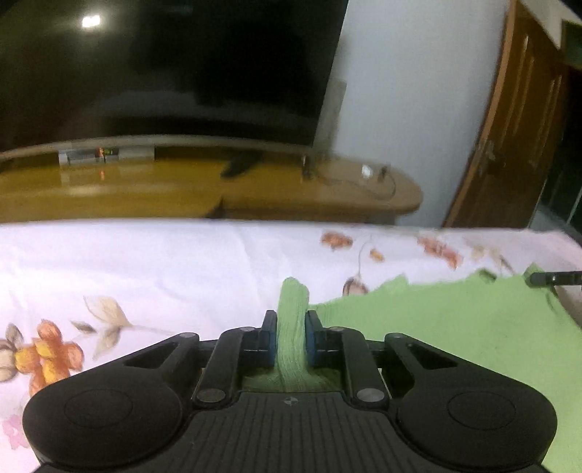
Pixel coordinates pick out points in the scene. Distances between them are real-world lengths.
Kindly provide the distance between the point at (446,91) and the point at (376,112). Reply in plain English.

They're about 41.4 centimeters apart.

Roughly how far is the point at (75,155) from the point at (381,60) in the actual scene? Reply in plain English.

Straight line: 106.6 centimeters.

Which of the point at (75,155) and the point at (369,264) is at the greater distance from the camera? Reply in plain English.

That would be the point at (75,155).

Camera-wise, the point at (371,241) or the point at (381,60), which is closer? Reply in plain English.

The point at (371,241) is the nearer one.

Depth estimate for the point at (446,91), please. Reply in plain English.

Looks like 94.5 centimeters.

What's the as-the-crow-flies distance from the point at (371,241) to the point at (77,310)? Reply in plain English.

Roughly 27.8 centimeters in a straight line.

